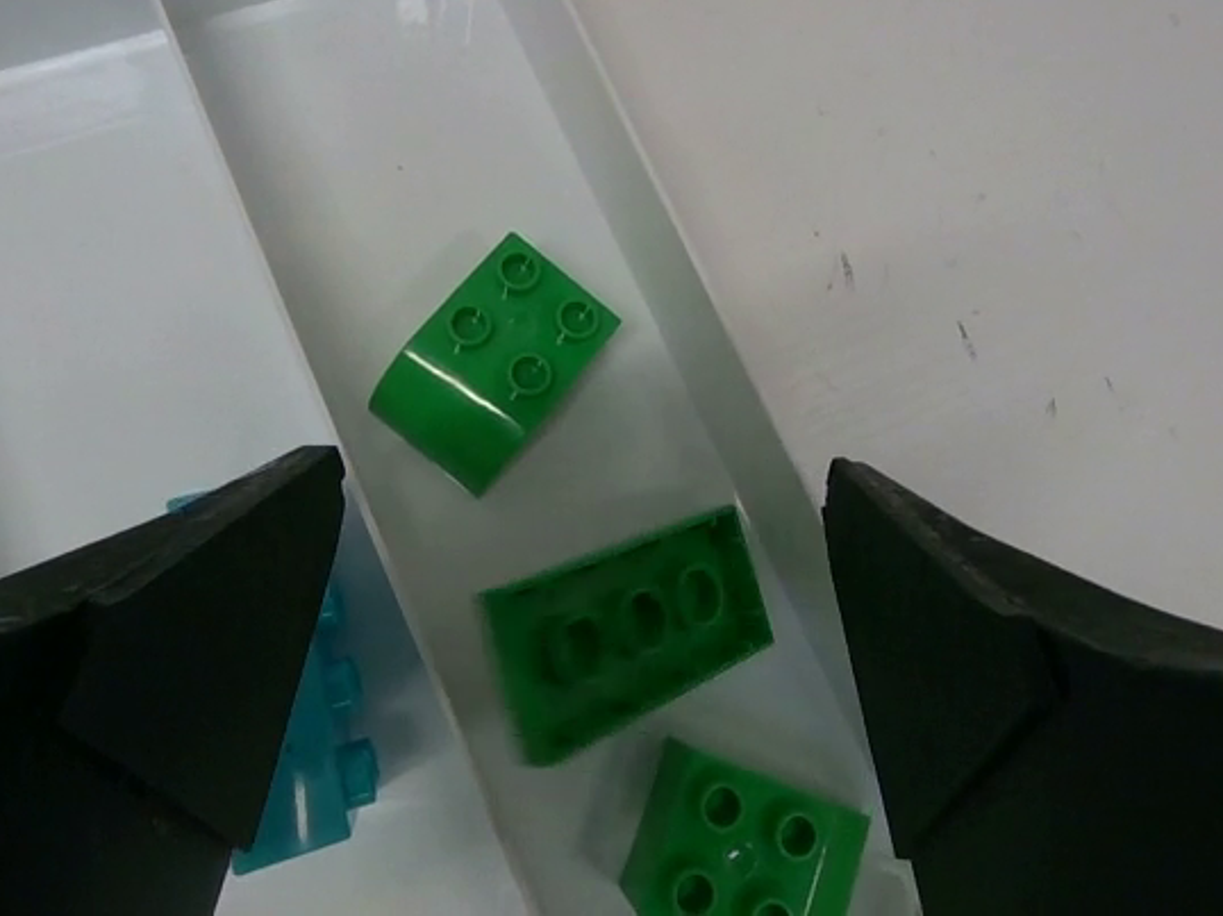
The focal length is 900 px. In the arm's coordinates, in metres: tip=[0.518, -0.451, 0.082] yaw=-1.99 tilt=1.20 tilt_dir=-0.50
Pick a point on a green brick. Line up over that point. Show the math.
Green brick: pixel (610, 633)
Where the gripper would land: (537, 524)
Offset right in the picture ≈ 0.014 m
Offset up in the picture ≈ -0.023 m
Picture right, in the arm's axes = (cos(yaw), sin(yaw)) = (cos(-1.99), sin(-1.99)) = (-0.407, -0.913)
Picture up, in the arm's axes = (-sin(yaw), cos(yaw)) = (0.913, -0.407)
Move = offset right × picture right + offset up × picture up = 0.014 × (-0.407, -0.913) + (-0.023) × (0.913, -0.407) = (-0.027, -0.003) m
Target = tip + move = (0.518, -0.451) + (-0.027, -0.003) = (0.491, -0.454) m
Length of the move = √((-0.027)² + (-0.003)²) = 0.027 m
Lined up before moving (within 0.02 m)? 0.027 ≥ 0.02, so no
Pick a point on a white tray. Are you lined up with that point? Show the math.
White tray: pixel (110, 92)
Where the gripper would land: (537, 524)
Offset right in the picture ≈ -0.104 m
Offset up in the picture ≈ 0.094 m
Picture right, in the arm's axes = (cos(yaw), sin(yaw)) = (cos(-1.99), sin(-1.99)) = (-0.407, -0.913)
Picture up, in the arm's axes = (-sin(yaw), cos(yaw)) = (0.913, -0.407)
Move = offset right × picture right + offset up × picture up = -0.104 × (-0.407, -0.913) + 0.094 × (0.913, -0.407) = (0.128, 0.057) m
Target = tip + move = (0.518, -0.451) + (0.128, 0.057) = (0.646, -0.394) m
Length of the move = √(0.128² + 0.057²) = 0.140 m
Lined up (within 0.02 m)? 0.140 ≥ 0.02, so no
